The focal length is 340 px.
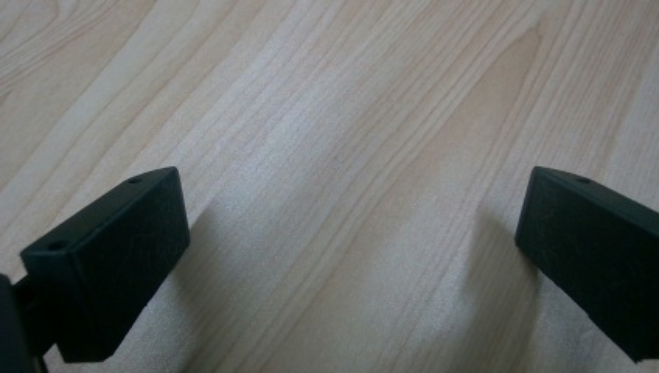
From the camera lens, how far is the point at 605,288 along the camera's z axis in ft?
0.209

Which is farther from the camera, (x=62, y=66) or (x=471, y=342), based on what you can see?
(x=62, y=66)

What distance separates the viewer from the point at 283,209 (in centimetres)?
10.0

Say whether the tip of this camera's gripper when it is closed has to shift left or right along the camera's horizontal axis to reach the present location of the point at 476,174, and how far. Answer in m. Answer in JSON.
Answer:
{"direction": "right", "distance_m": 0.035}

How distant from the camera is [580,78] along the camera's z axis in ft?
0.388

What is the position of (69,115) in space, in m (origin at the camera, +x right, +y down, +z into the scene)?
(-0.087, -0.024, 0.111)

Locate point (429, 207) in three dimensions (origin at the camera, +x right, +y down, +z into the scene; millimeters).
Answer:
(30, 6, 100)

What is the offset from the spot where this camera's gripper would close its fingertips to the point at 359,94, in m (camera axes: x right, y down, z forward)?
(0.000, -0.034, 0.003)

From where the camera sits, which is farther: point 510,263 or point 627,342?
point 510,263

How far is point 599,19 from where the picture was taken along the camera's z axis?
12.9cm

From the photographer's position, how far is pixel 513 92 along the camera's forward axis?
0.116m

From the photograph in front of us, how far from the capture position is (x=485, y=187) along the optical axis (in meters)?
0.102

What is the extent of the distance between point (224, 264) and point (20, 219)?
62mm

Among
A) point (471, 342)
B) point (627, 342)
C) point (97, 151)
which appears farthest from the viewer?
point (97, 151)

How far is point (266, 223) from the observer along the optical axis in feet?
0.323

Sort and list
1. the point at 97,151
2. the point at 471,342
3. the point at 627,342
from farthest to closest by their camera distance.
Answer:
the point at 97,151 > the point at 471,342 > the point at 627,342

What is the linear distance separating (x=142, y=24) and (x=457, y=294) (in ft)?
0.471

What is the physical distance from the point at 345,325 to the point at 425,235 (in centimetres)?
3.3

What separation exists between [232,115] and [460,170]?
0.076 m

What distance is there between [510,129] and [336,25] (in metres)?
0.072

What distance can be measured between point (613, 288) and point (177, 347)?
97 millimetres

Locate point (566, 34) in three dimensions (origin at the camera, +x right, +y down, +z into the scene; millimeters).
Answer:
(89, -57, 126)

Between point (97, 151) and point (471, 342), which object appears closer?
point (471, 342)

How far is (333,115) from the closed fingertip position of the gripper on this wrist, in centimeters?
2.7

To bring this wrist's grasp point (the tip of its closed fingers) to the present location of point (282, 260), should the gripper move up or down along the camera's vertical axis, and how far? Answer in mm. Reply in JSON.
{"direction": "down", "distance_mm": 19}

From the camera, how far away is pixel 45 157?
10.5cm

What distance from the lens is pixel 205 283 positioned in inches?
3.61
